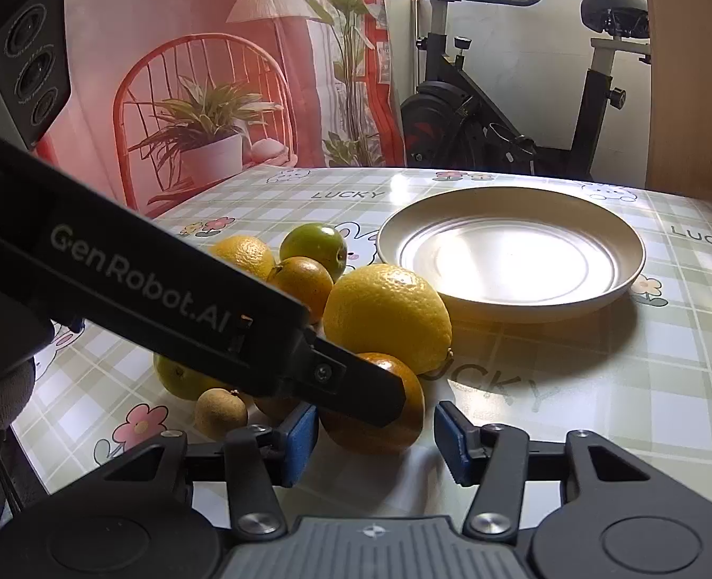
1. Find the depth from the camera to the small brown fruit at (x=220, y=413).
6.6 inches
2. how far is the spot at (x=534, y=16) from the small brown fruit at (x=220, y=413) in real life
56.5 inches
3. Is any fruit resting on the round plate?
No, the plate is empty.
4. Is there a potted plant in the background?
Yes, there is.
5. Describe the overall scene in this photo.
A dark gripper with blue-tipped jaws is close to a group of yellow, green and brownish-orange fruits on a table with a checked, flower-patterned cloth. An empty round plate sits beside the fruits. Behind the table are an exercise bike, a red chair and a potted plant.
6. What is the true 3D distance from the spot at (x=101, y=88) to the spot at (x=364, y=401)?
30.6 inches
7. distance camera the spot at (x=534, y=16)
39.1 inches
